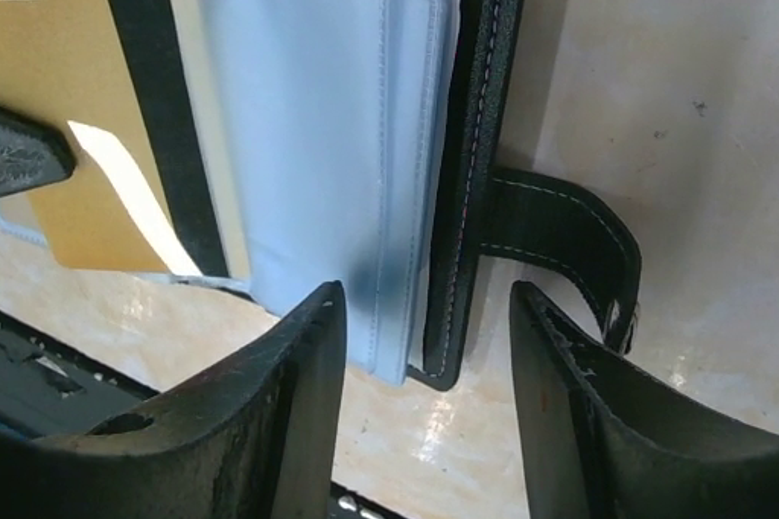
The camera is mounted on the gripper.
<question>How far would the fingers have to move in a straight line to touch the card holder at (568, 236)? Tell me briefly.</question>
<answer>Close to 34 mm.</answer>
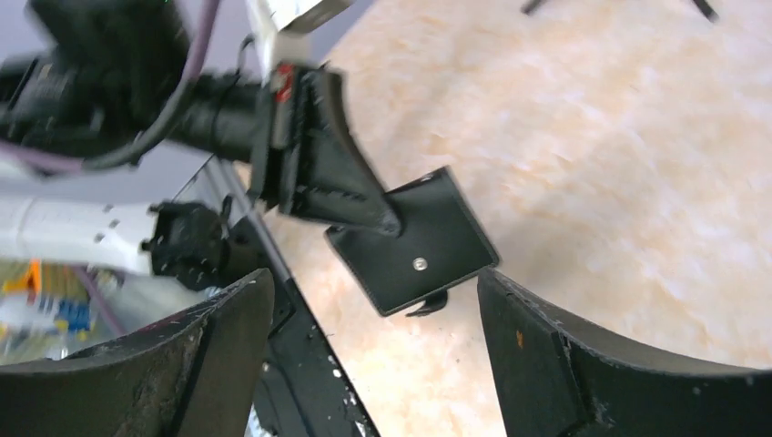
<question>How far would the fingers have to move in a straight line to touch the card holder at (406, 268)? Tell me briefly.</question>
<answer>Close to 139 mm.</answer>
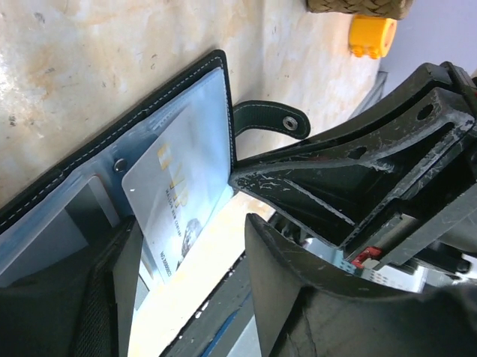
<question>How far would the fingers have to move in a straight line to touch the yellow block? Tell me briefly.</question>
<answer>Close to 301 mm.</answer>
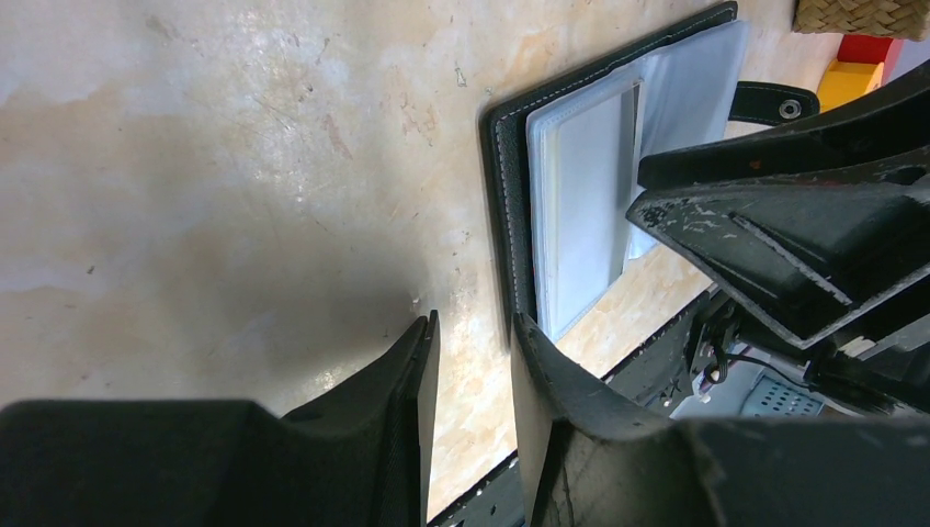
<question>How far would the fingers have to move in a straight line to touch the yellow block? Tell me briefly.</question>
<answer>Close to 401 mm.</answer>
